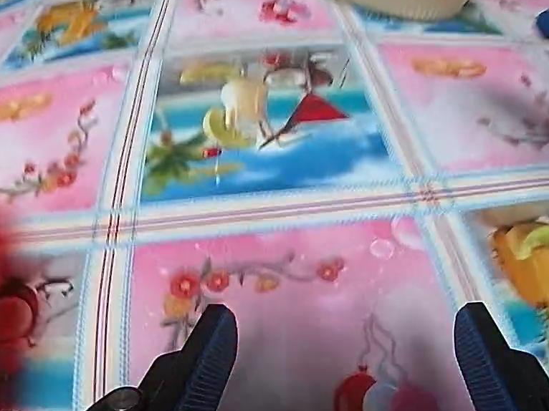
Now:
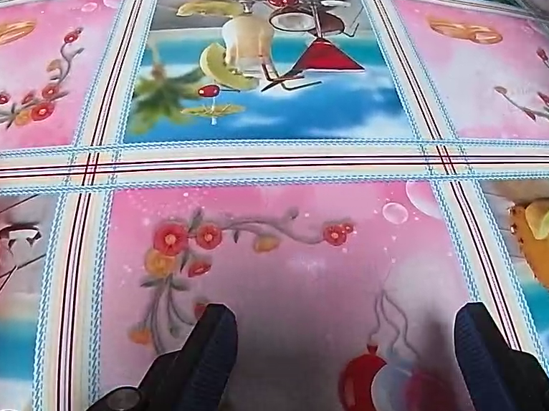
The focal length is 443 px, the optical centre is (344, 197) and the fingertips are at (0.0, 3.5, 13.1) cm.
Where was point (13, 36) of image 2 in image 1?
[33, 110]
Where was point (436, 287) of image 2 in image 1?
[421, 311]
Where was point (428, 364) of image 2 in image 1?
[414, 380]
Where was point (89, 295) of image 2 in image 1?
[117, 336]
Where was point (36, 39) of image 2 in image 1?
[55, 111]
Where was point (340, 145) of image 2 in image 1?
[331, 191]
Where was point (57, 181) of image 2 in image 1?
[84, 240]
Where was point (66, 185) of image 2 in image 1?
[92, 244]
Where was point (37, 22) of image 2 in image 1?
[53, 95]
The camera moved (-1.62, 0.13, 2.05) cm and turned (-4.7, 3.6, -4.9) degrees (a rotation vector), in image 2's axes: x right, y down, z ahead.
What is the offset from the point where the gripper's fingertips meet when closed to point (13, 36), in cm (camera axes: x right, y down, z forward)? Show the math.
In image 1: (33, 110)
Lens distortion: too large to triangulate
Depth by eye ≈ 18.8 cm
Right of the camera ≈ -18.9 cm
Down from the camera ≈ -9.2 cm
Offset = (right, down, depth) − fingertips = (-18.9, -9.2, 18.8) − (0.0, 3.5, 13.1) = (-18.9, -12.7, 5.7) cm
Would the fingertips close on that exact spot? no
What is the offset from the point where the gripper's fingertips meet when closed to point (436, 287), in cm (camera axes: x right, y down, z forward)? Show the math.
In image 1: (421, 311)
Lens distortion: small
Corrected for the turn = (421, 311) rotated by (4.7, -3.6, 4.9) degrees = (383, 277)
Disparity in x = 383 − 436 = -53 px
Pixels from centre = 383 − 344 = 39 px
Depth = (focal length × move right − pixels from centre × move ahead) / disparity = (443 × (-1.62) − 39 × 2.05) / (-53) = (-717.66 − 79.95) / (-53) = -797.61 / (-53) = 15.0 cm
Right of the camera = (x − centre x) × depth / focal length = (436 − 344) × 15.0 / 443 = 3.1 cm
Down from the camera = (y − centre y) × depth / focal length = (287 − 197) × 15.0 / 443 = 3.0 cm
Offset = (right, down, depth) − fingertips = (3.1, 3.0, 15.0) − (0.0, 3.5, 13.1) = (3.1, -0.5, 1.9) cm
Would the fingertips close on that exact spot? no
